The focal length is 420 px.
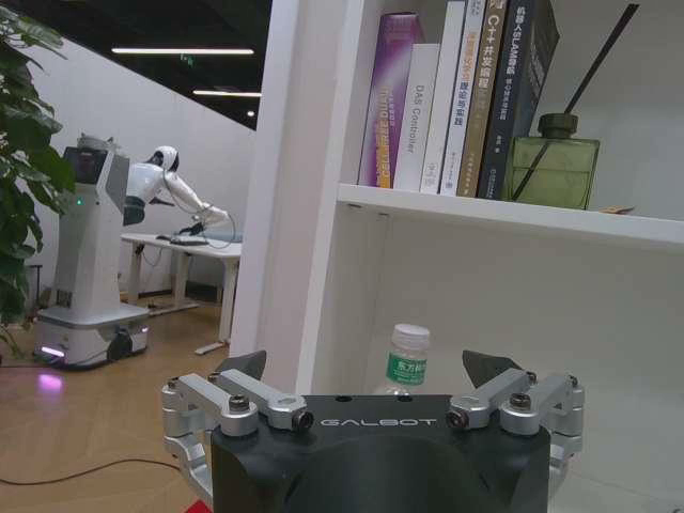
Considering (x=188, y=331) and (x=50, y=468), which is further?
(x=188, y=331)

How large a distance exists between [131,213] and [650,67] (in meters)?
2.614

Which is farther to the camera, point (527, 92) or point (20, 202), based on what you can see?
point (20, 202)

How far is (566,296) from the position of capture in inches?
22.99

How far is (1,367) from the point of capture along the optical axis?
7.437 feet

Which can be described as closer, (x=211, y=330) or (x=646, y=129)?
(x=646, y=129)

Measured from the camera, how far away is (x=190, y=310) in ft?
12.811

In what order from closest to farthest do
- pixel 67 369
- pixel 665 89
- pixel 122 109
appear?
pixel 665 89 → pixel 67 369 → pixel 122 109

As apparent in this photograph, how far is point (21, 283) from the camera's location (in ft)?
6.148

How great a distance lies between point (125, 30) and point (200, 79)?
172.4 centimetres

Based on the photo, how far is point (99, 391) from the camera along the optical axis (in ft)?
7.070

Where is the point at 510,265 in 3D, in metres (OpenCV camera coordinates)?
(0.241, 0.005, 0.607)

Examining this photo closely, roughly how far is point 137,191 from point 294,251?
2.237 m

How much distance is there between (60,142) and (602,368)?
146.69 inches

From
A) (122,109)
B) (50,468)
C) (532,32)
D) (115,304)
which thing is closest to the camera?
(532,32)

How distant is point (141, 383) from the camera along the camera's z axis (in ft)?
7.573

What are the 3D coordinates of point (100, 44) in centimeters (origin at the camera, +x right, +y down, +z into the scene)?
(-335.8, -302.6, 577.5)

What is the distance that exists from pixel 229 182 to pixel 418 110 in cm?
462.2

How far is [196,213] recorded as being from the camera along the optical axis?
9.292 feet

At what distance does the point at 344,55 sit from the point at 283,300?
430 millimetres

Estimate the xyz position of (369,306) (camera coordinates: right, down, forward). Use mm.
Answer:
(39, 66, 632)

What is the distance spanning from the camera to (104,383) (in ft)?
7.395

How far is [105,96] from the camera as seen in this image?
3.421 metres
